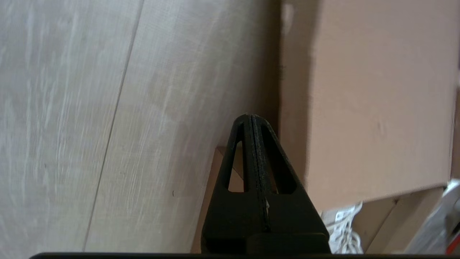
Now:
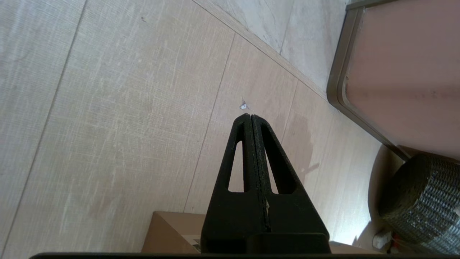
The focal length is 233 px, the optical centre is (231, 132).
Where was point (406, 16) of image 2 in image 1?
out of view
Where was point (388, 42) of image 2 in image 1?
out of view
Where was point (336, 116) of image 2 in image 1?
out of view
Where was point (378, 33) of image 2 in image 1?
out of view
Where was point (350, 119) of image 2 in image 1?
out of view
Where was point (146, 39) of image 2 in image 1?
out of view
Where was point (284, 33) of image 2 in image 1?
out of view
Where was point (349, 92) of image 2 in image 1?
out of view
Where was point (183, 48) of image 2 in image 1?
out of view
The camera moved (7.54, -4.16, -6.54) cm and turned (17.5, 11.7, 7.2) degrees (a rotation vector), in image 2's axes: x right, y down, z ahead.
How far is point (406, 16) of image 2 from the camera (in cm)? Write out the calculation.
Match in image 1: out of view, so can't triangulate
Depth by eye ≈ 45.5 cm
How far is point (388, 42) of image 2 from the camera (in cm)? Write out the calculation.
Match in image 1: out of view, so can't triangulate
Depth by eye ≈ 46.8 cm
